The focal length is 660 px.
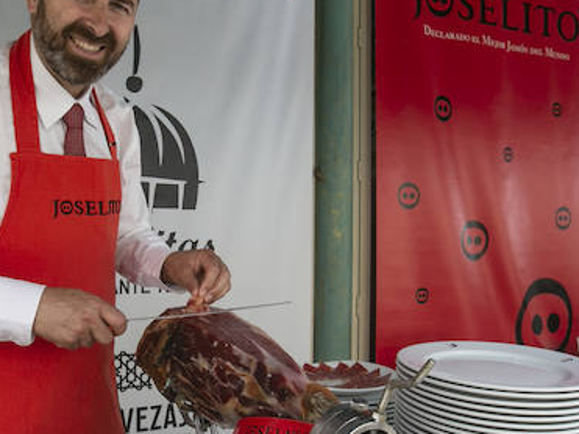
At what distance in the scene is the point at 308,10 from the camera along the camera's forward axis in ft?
11.6

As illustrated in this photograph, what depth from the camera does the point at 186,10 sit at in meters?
3.15

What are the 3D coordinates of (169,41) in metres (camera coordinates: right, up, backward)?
(-0.57, 0.81, -3.10)

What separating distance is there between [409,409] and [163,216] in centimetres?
207

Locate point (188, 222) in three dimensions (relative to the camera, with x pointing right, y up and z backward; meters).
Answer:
(-0.49, -0.03, -3.11)

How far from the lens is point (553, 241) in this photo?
177 inches

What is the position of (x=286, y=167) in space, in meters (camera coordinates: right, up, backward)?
(-0.03, 0.24, -3.40)

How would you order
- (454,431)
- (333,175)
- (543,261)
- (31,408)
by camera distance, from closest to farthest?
1. (454,431)
2. (31,408)
3. (333,175)
4. (543,261)

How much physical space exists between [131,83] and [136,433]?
1.60 metres

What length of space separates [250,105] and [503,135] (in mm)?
1781

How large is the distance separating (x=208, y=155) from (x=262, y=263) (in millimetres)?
603

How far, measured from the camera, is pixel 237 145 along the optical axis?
3.26m

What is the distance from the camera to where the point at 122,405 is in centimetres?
291

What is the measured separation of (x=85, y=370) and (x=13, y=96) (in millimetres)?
677

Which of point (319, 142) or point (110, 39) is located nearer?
point (110, 39)

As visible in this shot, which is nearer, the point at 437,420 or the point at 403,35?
the point at 437,420

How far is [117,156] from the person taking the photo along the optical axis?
69.9 inches

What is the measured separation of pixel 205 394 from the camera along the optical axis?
1123mm

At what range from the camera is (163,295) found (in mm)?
3021

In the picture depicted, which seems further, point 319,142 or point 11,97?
point 319,142

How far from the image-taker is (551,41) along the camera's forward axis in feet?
14.8

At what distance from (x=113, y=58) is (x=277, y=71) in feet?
6.12

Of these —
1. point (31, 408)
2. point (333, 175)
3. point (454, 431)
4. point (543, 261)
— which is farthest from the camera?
point (543, 261)
